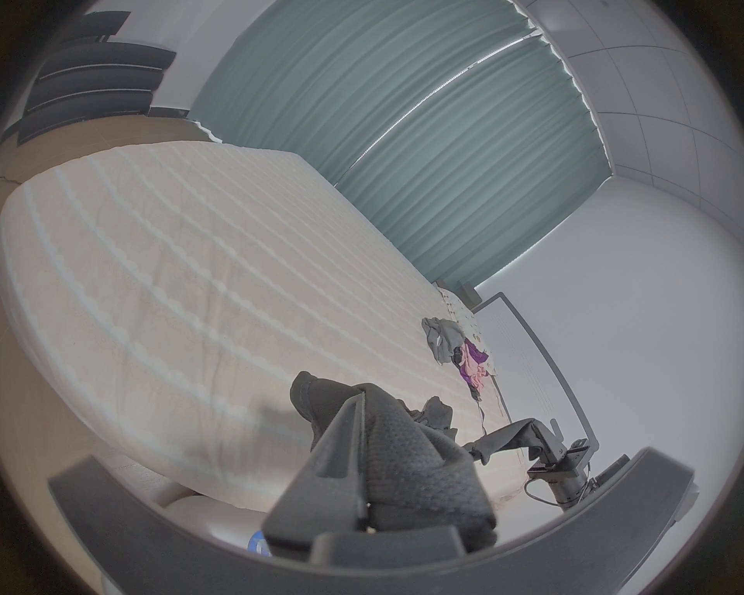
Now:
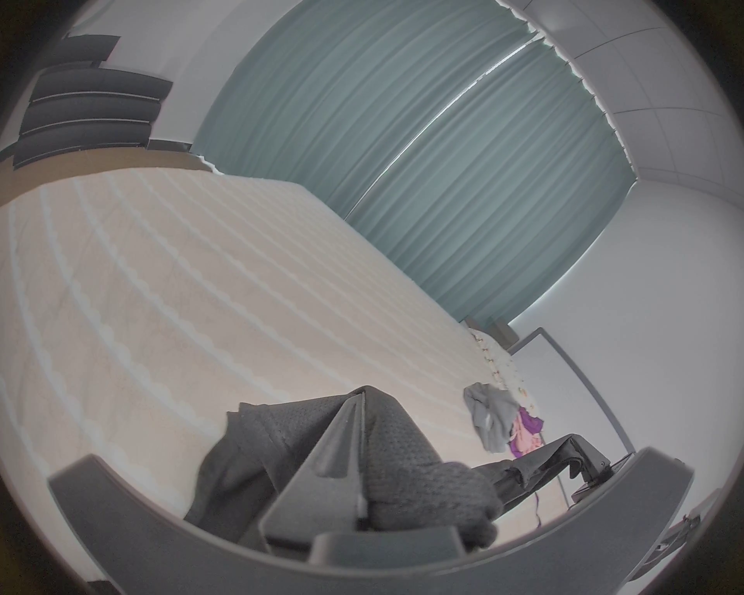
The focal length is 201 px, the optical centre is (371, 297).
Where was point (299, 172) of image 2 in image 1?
[294, 141]
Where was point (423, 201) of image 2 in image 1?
[405, 174]
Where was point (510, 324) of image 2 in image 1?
[476, 289]
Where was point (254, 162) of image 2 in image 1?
[251, 128]
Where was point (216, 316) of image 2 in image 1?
[273, 241]
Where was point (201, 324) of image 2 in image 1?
[267, 243]
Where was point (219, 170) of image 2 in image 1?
[215, 136]
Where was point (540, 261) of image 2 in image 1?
[506, 236]
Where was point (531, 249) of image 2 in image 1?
[498, 224]
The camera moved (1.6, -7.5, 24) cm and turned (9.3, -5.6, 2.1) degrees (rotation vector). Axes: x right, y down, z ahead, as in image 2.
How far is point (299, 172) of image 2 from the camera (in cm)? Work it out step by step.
Match in image 1: (294, 141)
Lens distortion: too large to triangulate
Depth by eye ≈ 130.9 cm
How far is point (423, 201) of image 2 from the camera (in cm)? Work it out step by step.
Match in image 1: (405, 174)
Lens distortion: too large to triangulate
Depth by eye ≈ 132.1 cm
